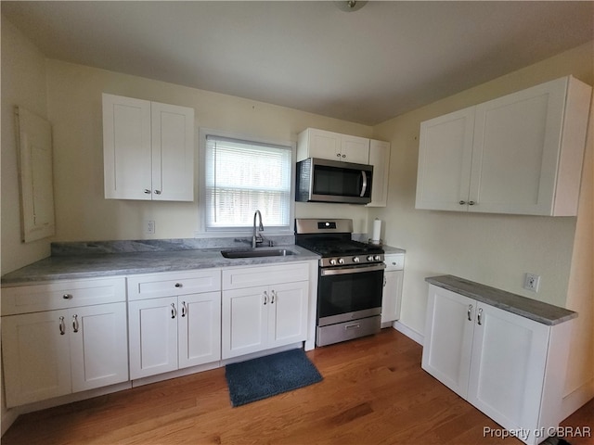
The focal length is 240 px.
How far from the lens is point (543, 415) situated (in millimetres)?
1467

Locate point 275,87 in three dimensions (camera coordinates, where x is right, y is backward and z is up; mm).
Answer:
(-204, -2289, 1262)

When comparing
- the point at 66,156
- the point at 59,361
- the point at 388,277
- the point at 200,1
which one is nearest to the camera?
the point at 200,1

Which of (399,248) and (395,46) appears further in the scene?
(399,248)

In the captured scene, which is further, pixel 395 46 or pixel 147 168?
pixel 147 168

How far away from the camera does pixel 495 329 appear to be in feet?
5.47

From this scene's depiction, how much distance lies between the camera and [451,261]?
2.32 m

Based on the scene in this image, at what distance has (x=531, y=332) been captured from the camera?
4.88 feet

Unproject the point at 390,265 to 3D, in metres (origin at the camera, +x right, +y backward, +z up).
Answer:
(1.05, -2.75, -0.49)

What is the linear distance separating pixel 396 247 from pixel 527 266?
4.09 ft

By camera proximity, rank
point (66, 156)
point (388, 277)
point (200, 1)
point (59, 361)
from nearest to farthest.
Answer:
point (200, 1), point (59, 361), point (66, 156), point (388, 277)

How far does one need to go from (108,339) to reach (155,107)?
1.77m

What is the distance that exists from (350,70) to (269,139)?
42.6 inches

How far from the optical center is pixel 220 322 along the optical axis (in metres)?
2.02

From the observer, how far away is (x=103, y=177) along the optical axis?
2.13 metres

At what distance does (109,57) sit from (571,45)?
323 centimetres

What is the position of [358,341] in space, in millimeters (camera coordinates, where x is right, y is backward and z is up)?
(657, -2605, -1269)

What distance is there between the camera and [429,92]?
7.49ft

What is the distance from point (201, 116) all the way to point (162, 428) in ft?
8.22

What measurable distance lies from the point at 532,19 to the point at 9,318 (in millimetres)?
3486

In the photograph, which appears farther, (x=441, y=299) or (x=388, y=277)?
(x=388, y=277)

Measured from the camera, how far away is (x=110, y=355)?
172 centimetres

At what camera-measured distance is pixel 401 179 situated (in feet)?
9.50
